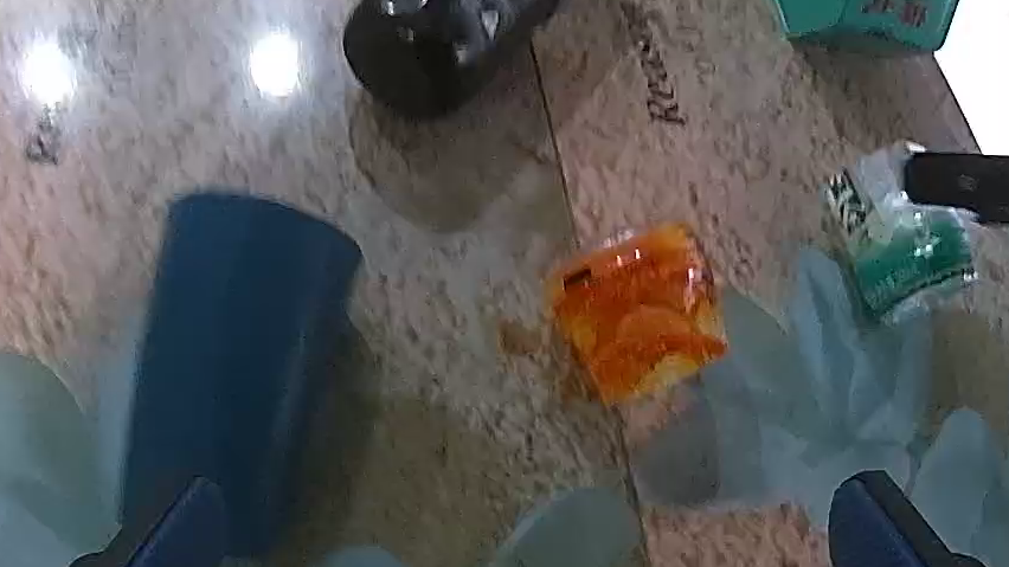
Q1. Rotate this picture by 180°. Which side is the dark blue cup on relative to the green packet at 895,240, left or right?
A1. Right.

Q2. If the dark blue cup is struck on the side facing away from the green packet at 895,240, which way does it get knocked from the camera's view, left or right?
A2. Right.

Q3. In a Cartesian frame with y pointing up over the image, would subtracting the y of the dark blue cup from the y of the green packet at 895,240 give a positive or negative number?
A3. Positive.

